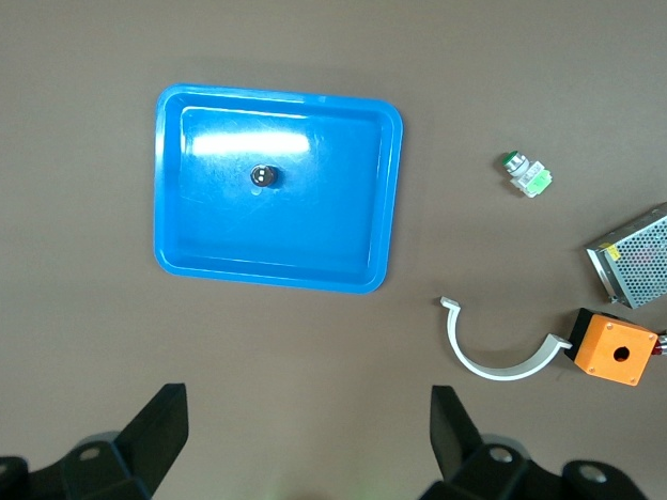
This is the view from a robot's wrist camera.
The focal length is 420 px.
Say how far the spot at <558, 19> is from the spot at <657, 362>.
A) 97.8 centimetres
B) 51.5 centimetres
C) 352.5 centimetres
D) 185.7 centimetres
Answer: B)
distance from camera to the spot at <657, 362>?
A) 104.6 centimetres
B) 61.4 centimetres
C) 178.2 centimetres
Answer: B)
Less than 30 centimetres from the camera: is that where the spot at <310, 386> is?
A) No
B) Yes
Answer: A)
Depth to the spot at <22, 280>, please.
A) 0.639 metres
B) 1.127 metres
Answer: A)
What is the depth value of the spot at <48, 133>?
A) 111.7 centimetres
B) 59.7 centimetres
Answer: B)
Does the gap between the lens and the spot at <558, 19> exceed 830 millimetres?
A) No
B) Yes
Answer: A)
